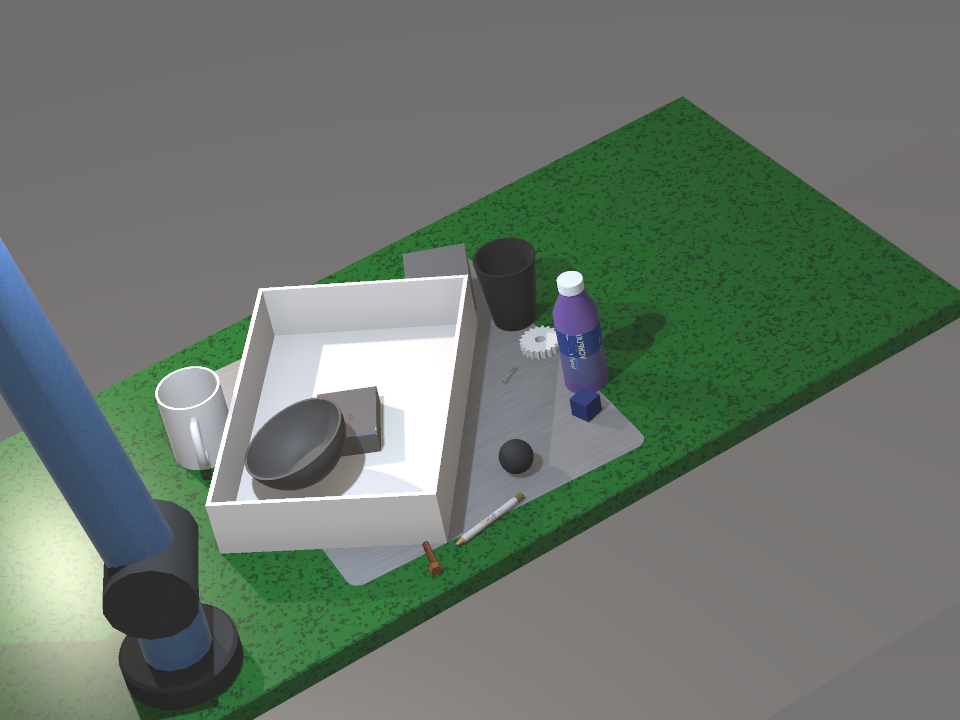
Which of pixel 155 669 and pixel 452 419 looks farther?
pixel 452 419

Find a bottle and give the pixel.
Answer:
[579, 335]

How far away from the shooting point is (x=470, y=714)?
3.515 meters

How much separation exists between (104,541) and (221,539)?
297mm

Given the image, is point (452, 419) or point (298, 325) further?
point (298, 325)

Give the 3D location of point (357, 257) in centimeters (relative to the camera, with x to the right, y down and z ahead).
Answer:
(-21.7, -18.1, 437.2)

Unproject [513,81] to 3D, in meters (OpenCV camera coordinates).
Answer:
(0.064, -0.532, 4.717)

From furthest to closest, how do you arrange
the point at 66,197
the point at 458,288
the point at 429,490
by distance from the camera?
the point at 66,197
the point at 458,288
the point at 429,490

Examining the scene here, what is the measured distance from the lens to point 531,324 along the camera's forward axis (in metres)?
3.001

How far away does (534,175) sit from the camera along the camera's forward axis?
10.607 ft

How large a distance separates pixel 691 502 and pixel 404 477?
1.036 m

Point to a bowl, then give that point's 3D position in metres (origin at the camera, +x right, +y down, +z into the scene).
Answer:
(298, 445), at (-0.210, 0.099, 2.854)

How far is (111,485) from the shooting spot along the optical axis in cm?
243.9

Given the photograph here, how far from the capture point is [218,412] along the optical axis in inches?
112.55

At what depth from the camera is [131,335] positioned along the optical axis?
4.302 meters

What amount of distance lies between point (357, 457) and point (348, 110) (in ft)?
6.435

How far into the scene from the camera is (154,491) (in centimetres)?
287.7

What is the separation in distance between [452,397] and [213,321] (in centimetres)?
154.2

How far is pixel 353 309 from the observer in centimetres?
301.8
